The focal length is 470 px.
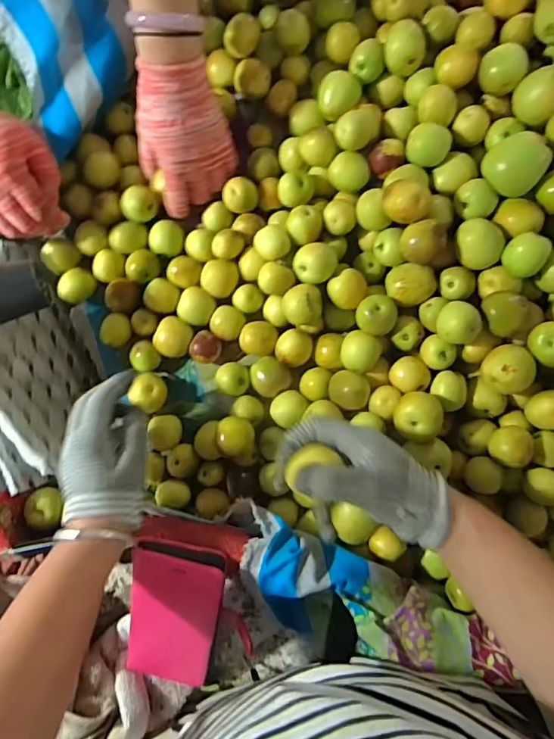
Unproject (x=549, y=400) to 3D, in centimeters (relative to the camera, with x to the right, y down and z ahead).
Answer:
(23.0, 2.6, 39.6)

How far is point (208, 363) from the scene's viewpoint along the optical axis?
1.650 feet

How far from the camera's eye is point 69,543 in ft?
1.178

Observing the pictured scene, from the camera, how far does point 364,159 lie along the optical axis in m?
0.454

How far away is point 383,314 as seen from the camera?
430mm

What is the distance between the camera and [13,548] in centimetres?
44.3

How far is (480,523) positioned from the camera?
0.326 metres

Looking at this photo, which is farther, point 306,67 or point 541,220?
point 306,67

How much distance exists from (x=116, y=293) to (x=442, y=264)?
0.332 m

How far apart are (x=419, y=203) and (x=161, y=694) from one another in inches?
20.75

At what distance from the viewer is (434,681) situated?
1.193 ft

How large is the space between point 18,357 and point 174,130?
11.77 inches

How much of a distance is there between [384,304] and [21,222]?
35.6 cm

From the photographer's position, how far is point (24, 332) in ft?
1.764

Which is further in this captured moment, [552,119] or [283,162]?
[283,162]

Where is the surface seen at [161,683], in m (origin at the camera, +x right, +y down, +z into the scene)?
(-0.116, 0.315, 0.472)

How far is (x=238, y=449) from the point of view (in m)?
0.445

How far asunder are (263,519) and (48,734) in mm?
212

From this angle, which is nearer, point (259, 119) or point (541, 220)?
point (541, 220)

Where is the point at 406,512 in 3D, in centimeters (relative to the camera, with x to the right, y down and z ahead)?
(9.0, 10.0, 32.7)

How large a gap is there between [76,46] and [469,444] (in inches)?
21.08
